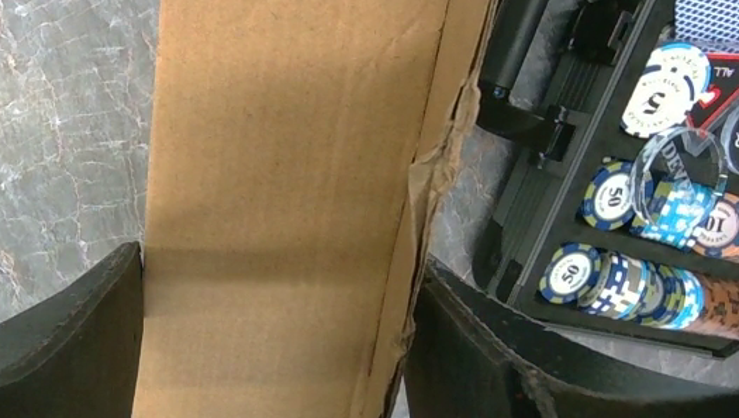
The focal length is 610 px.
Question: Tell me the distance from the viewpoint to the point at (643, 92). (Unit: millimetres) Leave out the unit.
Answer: 344

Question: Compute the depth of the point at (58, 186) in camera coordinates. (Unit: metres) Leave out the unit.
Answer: 0.292

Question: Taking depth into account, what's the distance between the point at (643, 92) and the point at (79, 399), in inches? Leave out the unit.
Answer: 13.0

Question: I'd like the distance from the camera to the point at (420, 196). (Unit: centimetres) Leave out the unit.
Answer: 13.4

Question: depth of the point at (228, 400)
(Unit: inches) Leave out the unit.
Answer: 6.1

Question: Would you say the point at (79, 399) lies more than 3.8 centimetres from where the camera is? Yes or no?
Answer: Yes

